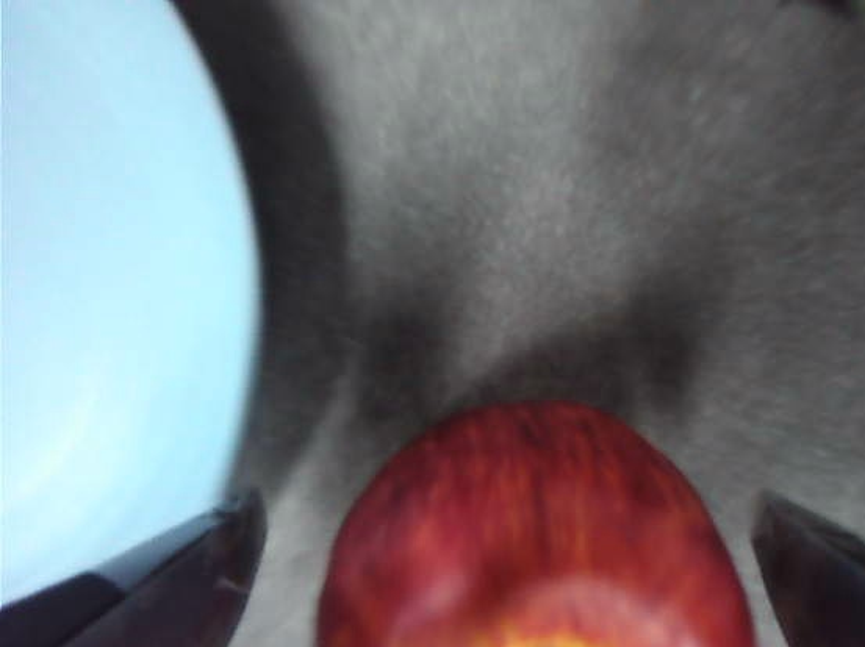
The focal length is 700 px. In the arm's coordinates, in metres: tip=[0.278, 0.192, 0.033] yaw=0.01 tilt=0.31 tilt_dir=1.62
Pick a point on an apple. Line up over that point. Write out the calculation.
Apple: pixel (540, 579)
Spot straight below the gripper: (512, 509)
Offset right in the picture ≈ 0.004 m
Offset up in the picture ≈ 0.002 m
Picture right, in the arm's axes = (cos(yaw), sin(yaw)) = (cos(0.01), sin(0.01)) = (1.000, 0.010)
Picture up, in the arm's axes = (-sin(yaw), cos(yaw)) = (-0.010, 1.000)
Move = offset right · picture right + offset up · picture up = 0.004 · (1.000, 0.010) + 0.002 · (-0.010, 1.000) = (0.004, 0.002) m
New position = tip + move = (0.278, 0.192) + (0.004, 0.002) = (0.282, 0.194) m
Length of the move = √(0.004² + 0.002²) = 0.004 m
Lined up before moving (within 0.02 m)? 0.004 < 0.02, so yes
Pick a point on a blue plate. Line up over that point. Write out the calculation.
Blue plate: pixel (111, 280)
Spot straight below the gripper: (512, 509)
Offset right in the picture ≈ -0.084 m
Offset up in the picture ≈ 0.043 m
Picture right, in the arm's axes = (cos(yaw), sin(yaw)) = (cos(0.01), sin(0.01)) = (1.000, 0.010)
Picture up, in the arm's axes = (-sin(yaw), cos(yaw)) = (-0.010, 1.000)
Move = offset right · picture right + offset up · picture up = -0.084 · (1.000, 0.010) + 0.043 · (-0.010, 1.000) = (-0.084, 0.042) m
New position = tip + move = (0.278, 0.192) + (-0.084, 0.042) = (0.194, 0.234) m
Length of the move = √((-0.084)² + 0.042²) = 0.094 m
Lined up before moving (within 0.02 m)? 0.094 ≥ 0.02, so no
